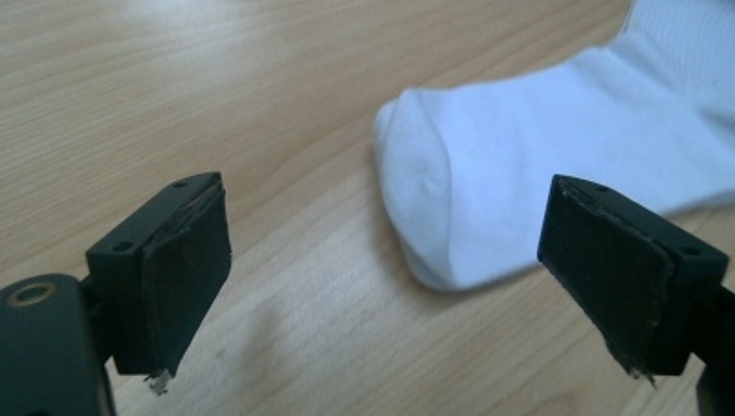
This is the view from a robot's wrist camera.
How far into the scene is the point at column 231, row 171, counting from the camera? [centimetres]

16.0 centimetres

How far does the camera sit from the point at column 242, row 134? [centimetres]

16.9 centimetres

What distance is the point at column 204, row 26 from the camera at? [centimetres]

19.9 centimetres

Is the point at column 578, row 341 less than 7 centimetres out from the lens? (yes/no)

no

